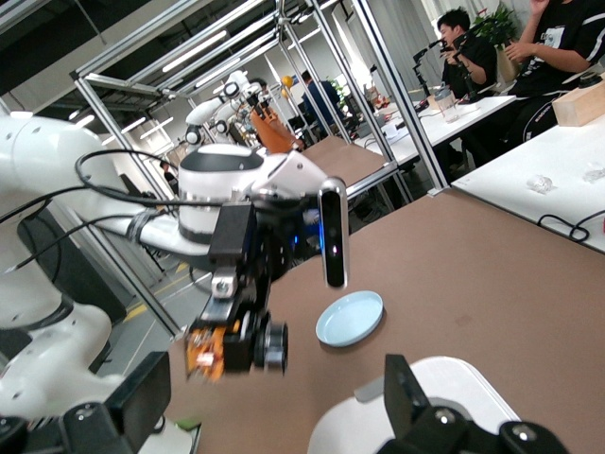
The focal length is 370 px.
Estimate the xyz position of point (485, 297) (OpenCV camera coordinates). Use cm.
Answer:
(37.3, 14.2, 75.2)

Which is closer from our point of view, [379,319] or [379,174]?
[379,319]

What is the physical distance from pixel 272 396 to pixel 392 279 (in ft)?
1.399

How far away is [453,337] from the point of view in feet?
2.319

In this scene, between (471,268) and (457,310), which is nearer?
(457,310)

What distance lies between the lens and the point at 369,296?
3.102ft

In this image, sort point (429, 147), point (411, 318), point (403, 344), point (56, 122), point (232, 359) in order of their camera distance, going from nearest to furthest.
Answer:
point (232, 359), point (56, 122), point (403, 344), point (411, 318), point (429, 147)

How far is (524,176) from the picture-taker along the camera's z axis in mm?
1096

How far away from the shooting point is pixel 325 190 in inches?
14.11

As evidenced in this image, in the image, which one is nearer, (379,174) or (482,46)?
(379,174)

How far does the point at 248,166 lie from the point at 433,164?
104.7cm

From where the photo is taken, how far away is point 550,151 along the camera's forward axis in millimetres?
1147

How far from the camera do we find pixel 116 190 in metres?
0.500

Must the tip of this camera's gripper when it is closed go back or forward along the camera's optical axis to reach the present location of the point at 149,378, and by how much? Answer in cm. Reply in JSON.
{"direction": "back", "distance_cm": 3.3}

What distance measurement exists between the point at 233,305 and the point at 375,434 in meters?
0.240

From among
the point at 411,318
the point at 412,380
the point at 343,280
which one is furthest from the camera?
the point at 411,318

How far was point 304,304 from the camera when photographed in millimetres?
1120

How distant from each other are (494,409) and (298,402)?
486mm

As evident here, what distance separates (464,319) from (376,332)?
0.197 m

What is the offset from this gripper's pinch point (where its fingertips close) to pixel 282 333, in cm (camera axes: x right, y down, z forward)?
(-1.0, 3.7, 17.5)

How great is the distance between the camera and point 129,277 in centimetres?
131.7

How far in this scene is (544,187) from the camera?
987 mm

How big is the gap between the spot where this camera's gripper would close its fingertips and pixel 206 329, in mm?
164

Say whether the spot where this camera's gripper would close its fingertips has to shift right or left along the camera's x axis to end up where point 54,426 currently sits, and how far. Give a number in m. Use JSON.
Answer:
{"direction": "left", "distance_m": 0.062}

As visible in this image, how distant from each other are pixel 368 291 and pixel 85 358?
642mm

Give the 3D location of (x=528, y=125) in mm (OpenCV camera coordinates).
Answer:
(1260, -580, 2038)

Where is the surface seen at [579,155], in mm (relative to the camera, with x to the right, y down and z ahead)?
(790, -209, 1039)
